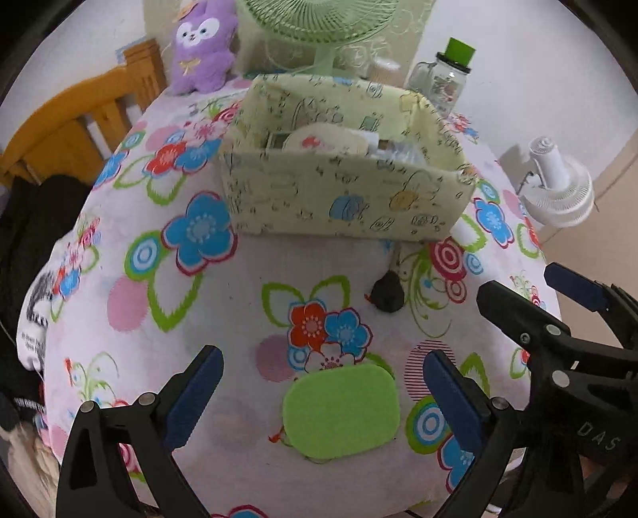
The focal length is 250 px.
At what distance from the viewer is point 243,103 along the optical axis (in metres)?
0.162

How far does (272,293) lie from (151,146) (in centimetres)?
30.6

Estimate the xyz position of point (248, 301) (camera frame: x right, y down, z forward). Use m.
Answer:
(-0.061, 0.020, 0.199)

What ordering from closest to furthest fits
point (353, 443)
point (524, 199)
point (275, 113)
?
1. point (353, 443)
2. point (275, 113)
3. point (524, 199)

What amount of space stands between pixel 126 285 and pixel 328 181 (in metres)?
0.212

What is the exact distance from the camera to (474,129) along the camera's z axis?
407mm

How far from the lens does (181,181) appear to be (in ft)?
0.787

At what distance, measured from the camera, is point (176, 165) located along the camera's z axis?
0.250 m

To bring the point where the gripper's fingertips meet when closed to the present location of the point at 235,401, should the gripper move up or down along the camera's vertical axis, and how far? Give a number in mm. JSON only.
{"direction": "down", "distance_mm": 62}

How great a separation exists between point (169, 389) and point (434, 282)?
0.237 m

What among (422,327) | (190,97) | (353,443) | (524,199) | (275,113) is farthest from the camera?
(524,199)

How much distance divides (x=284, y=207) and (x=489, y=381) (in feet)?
0.858

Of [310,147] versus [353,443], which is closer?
[353,443]

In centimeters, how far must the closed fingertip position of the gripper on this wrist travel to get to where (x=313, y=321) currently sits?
7.0

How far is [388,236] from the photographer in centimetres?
22.6

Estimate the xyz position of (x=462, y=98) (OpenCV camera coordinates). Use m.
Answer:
(0.375, -0.480, 0.440)

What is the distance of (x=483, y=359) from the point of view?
20.5 centimetres

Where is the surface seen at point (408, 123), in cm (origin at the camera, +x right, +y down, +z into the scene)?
(10.8, -19.2, 24.6)

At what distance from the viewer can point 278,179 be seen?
15.5 centimetres

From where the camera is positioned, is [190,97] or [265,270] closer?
[265,270]

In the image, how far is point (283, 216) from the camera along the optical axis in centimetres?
19.5

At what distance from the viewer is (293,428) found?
0.159 meters

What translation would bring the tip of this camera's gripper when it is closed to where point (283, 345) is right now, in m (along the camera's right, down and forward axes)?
(-0.030, 0.019, 0.059)

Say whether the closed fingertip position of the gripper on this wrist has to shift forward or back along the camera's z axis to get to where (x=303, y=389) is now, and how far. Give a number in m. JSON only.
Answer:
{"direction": "forward", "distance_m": 0.041}

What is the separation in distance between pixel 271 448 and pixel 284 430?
0.019 meters

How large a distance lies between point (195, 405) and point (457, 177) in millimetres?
209

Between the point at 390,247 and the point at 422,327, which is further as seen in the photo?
the point at 390,247
